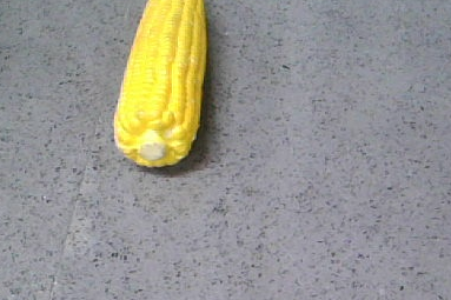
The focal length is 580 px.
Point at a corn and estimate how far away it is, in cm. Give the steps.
Position in the image: (158, 115)
Edge pixels: (128, 60), (203, 77)
Apparent span = √((203 - 128)² + (77 - 60)²) = 77 px
Real span ≈ 4.6 cm
Depth = focal length × real span / apparent span = 580 × 4.6 / 77 = 34.6 cm
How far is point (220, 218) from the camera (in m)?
0.34
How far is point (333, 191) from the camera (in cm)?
35.1
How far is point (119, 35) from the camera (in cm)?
43.3
